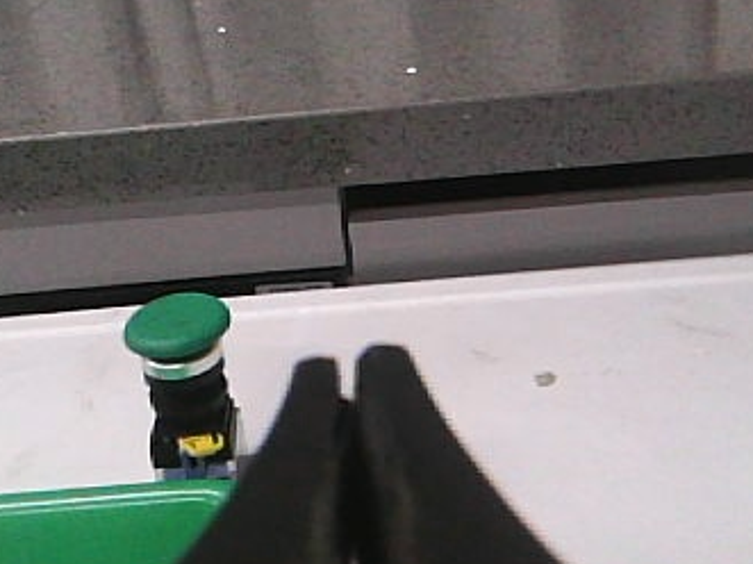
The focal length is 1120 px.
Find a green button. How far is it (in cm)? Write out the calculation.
Position in the image: (174, 328)
Opposite edges: (126, 326), (228, 326)
Size in the image = 228 - 126 = 102 px
Real size ~ 3.7 cm
Distance from the camera = focal length * real size / size in the image = 1120 * 3.7 / 102 = 40.6 cm
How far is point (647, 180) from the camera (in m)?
0.56
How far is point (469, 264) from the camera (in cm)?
56.9
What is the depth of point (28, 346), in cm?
54.8
